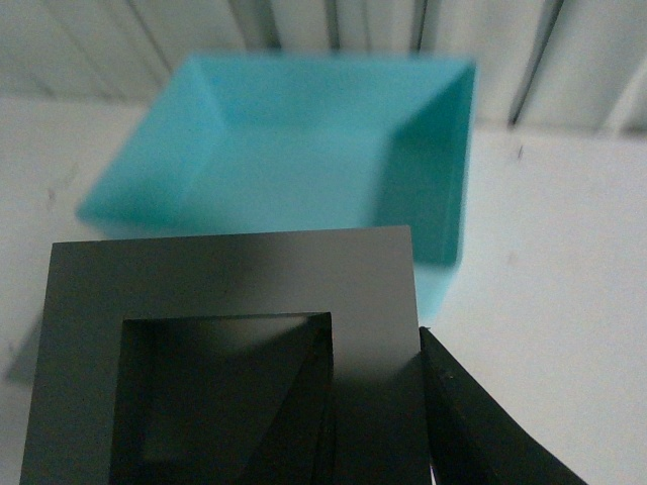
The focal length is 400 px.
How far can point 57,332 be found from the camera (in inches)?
3.75

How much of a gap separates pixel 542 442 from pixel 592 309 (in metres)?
0.123

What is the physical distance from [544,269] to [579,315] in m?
0.050

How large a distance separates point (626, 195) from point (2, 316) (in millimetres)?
661

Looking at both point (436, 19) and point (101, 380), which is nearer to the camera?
point (101, 380)

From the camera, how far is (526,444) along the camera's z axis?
0.207 ft

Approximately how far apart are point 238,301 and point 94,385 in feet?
0.123

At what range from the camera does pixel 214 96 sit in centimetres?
48.6

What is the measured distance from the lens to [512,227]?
39.4cm

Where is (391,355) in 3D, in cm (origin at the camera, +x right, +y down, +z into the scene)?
(1.5, 2.4, 8.9)

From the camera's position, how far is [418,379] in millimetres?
87

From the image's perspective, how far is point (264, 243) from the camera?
0.324 feet

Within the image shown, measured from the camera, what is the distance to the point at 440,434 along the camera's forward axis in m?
0.079

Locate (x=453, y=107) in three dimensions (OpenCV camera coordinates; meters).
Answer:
(0.134, -0.145, 0.415)

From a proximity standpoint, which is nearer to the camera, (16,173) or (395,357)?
(395,357)

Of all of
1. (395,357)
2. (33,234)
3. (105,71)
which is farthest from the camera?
(105,71)

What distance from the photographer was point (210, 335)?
10.6cm
